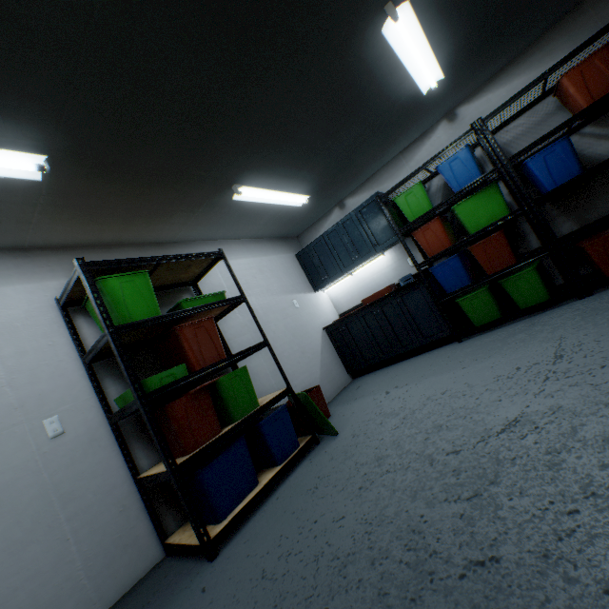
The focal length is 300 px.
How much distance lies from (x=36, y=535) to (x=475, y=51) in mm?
4892

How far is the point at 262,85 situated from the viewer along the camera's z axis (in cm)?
199

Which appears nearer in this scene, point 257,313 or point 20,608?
point 20,608

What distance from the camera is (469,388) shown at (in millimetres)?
2219

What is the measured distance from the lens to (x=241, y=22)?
1571mm

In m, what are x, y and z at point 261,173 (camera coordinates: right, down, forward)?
(-0.42, -1.26, 2.93)

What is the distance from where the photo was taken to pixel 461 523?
114 cm

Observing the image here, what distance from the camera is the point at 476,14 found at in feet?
7.72

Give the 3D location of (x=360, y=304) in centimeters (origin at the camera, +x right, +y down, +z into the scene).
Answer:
(88, 1, 479)

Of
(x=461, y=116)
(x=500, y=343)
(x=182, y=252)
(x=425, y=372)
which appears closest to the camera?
(x=500, y=343)

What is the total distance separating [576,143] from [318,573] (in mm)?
4275

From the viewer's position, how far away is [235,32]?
1606 mm

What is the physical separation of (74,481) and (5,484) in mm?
335

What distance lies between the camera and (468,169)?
10.4 feet

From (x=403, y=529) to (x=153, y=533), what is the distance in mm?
1824

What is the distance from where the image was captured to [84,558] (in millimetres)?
1837

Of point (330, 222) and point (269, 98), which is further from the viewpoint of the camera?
point (330, 222)

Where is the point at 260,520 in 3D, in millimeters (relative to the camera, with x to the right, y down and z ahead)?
(-279, 1359, 1920)

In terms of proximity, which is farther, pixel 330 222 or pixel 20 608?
pixel 330 222

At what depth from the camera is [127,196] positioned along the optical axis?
2.34m

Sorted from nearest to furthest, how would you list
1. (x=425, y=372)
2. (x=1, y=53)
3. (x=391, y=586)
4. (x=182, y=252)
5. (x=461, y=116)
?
(x=391, y=586) → (x=1, y=53) → (x=425, y=372) → (x=182, y=252) → (x=461, y=116)

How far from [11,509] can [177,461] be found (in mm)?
883

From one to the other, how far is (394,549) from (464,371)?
1777mm
